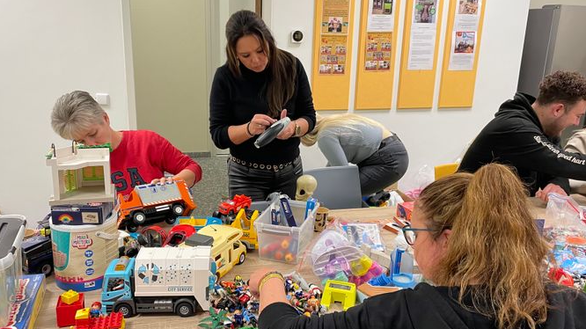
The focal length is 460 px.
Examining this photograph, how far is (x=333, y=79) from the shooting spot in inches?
140

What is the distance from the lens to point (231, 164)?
224 centimetres

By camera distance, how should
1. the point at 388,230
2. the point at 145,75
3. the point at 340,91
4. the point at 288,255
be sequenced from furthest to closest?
the point at 145,75 → the point at 340,91 → the point at 388,230 → the point at 288,255

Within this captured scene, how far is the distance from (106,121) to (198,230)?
0.79 metres

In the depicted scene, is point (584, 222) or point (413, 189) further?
point (413, 189)

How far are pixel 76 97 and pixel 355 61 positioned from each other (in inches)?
88.7

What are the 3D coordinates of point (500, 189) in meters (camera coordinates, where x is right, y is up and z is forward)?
(0.38, -0.05, 0.84)

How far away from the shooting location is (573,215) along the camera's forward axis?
1.91 metres

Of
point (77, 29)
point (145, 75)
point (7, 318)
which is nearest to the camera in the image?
point (7, 318)

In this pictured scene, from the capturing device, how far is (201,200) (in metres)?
3.93

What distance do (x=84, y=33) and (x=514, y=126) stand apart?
98.0 inches

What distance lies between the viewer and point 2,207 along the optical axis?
290 centimetres

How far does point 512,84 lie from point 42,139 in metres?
3.70

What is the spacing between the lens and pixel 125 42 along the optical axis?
112 inches

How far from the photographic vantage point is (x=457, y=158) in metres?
4.05

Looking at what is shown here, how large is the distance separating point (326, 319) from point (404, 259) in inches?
21.7

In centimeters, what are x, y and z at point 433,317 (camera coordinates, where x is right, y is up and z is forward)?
(24, -26, 78)

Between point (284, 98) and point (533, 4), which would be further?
point (533, 4)

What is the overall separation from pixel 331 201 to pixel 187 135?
276cm

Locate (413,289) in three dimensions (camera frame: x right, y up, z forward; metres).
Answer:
(0.23, -0.24, 0.86)

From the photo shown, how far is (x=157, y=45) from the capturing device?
4509mm

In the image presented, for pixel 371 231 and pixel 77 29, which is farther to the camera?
pixel 77 29

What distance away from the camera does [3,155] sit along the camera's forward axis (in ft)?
9.35
